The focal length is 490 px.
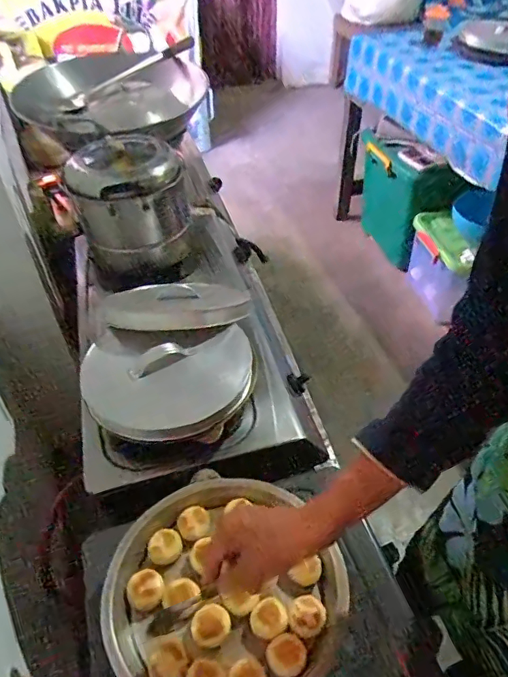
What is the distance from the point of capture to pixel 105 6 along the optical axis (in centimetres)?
241.2

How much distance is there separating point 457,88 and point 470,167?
0.877 ft

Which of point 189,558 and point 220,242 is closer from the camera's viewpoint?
point 189,558

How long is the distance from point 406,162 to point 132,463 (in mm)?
1434

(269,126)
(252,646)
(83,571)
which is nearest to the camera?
(252,646)

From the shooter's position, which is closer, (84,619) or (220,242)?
(84,619)

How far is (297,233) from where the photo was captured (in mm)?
2014

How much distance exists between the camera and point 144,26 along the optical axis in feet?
8.189

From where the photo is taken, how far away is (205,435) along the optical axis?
68.5 centimetres

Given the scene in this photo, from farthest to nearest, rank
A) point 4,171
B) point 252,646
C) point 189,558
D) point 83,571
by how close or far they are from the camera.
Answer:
1. point 4,171
2. point 83,571
3. point 189,558
4. point 252,646

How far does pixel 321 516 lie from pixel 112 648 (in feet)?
0.878

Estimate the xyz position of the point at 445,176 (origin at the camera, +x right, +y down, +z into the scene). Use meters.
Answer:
(0.637, -0.537, 1.641)

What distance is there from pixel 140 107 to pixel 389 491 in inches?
45.62

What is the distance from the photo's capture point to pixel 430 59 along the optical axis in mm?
1553

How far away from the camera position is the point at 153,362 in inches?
28.87

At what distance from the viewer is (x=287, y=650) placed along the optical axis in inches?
18.93

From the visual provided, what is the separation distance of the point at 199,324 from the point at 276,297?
120.0cm

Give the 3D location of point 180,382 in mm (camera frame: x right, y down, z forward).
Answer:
(-107, 66, 717)

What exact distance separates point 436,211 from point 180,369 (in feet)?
4.375

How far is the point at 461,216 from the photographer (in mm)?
1566

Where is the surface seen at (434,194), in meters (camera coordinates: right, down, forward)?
(0.616, -0.489, 1.674)

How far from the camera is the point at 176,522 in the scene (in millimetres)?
597
